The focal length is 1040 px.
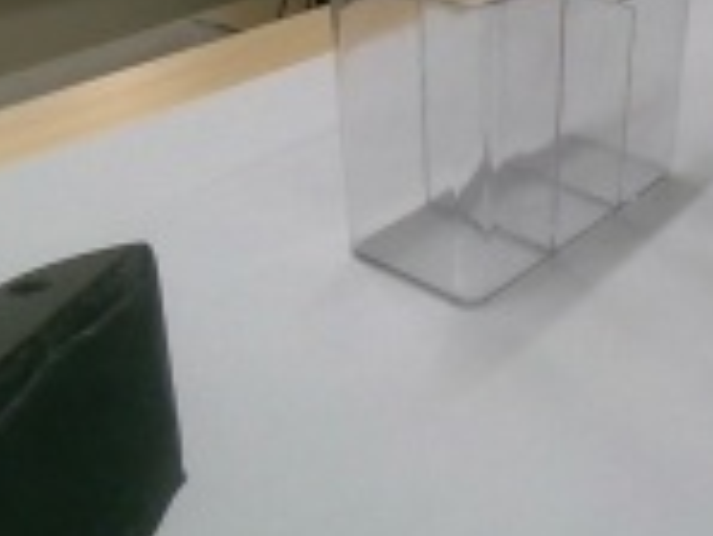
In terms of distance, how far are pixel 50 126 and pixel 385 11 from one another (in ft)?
0.868

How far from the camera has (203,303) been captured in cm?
34.7

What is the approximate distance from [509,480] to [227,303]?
0.389ft

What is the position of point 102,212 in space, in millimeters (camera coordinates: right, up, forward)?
(-88, 21, 400)

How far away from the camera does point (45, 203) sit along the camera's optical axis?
41.0cm

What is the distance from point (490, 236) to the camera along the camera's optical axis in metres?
0.325

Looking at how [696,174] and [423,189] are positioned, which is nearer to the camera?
[423,189]

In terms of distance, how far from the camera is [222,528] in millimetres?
264

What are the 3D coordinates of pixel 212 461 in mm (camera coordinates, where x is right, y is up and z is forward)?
(-35, -50, 285)

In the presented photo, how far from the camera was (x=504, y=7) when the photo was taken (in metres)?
0.286

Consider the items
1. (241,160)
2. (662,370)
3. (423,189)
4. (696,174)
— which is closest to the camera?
(662,370)

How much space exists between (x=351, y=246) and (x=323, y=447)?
0.094 m

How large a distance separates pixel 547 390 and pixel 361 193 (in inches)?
3.68

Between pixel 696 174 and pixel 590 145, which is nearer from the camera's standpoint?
pixel 590 145

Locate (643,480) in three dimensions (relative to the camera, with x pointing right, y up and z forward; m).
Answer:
(0.074, -0.055, 0.262)

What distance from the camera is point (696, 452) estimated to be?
0.269 meters

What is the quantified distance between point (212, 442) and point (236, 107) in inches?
8.59

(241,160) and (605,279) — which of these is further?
(241,160)

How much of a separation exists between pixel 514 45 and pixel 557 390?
10.0 centimetres

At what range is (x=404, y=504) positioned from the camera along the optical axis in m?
0.264

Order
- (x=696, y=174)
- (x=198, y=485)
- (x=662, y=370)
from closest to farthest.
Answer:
(x=198, y=485) < (x=662, y=370) < (x=696, y=174)

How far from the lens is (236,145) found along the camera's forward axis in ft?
1.455

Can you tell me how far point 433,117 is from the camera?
1.019 feet
